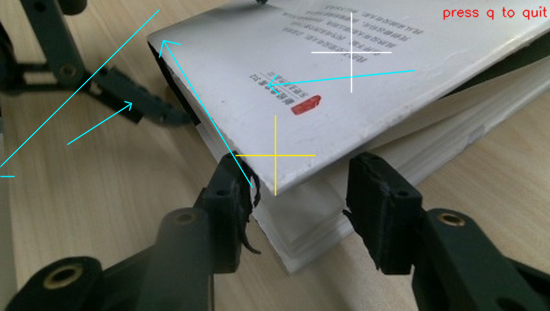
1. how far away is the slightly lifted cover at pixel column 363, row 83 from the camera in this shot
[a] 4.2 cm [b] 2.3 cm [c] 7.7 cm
c
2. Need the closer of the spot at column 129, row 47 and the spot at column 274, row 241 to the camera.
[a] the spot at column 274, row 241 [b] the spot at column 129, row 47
a
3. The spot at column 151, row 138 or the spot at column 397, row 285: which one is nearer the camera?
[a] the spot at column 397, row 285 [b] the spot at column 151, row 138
a
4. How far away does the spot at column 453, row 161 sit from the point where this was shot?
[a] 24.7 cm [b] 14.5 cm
b
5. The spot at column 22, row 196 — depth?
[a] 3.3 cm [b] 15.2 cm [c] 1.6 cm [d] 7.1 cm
b
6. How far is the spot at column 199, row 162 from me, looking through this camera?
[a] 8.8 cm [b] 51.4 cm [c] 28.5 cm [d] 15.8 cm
d
